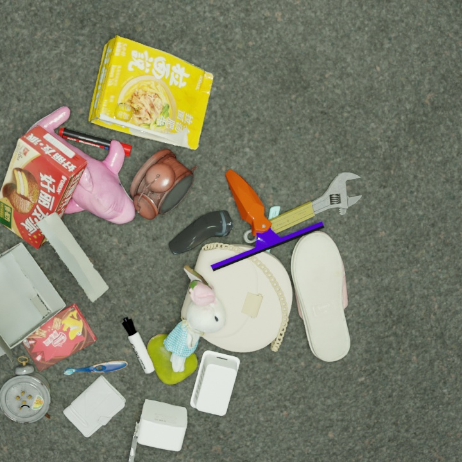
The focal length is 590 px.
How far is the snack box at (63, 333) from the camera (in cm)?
122.4
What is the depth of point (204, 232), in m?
1.177
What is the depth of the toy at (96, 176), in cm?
113.6
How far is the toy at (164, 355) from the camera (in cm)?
122.5
